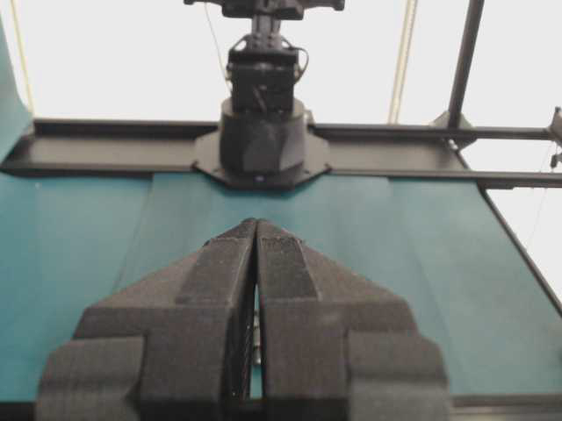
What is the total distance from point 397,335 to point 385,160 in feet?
2.70

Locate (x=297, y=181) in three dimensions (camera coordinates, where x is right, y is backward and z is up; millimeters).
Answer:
(38, -790, 35)

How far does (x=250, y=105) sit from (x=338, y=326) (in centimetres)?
67.5

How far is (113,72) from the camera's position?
43.71 inches

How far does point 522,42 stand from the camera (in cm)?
103.6

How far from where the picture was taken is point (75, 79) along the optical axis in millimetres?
1116

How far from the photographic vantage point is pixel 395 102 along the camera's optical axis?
46.21 inches

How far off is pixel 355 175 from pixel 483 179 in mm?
188

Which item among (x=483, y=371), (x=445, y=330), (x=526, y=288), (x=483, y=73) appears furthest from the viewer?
(x=483, y=73)

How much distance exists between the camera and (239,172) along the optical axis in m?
0.81

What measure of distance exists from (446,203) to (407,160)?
138mm

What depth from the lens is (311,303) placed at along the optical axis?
96mm

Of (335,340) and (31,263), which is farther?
(31,263)

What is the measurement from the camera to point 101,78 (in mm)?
1117

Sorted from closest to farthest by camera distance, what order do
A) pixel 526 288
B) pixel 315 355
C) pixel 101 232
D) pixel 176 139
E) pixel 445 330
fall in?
pixel 315 355 < pixel 445 330 < pixel 526 288 < pixel 101 232 < pixel 176 139

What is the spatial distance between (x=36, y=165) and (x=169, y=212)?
0.25m

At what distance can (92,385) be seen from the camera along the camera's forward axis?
8.7cm

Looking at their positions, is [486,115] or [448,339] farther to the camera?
[486,115]

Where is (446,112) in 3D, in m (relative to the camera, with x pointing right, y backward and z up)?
(0.312, -0.990, 0.168)

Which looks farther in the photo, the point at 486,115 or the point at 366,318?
the point at 486,115

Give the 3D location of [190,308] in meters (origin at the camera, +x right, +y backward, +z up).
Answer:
(-0.013, -0.094, -0.017)

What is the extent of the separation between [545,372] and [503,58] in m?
0.73

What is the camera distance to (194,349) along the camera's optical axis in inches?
3.47
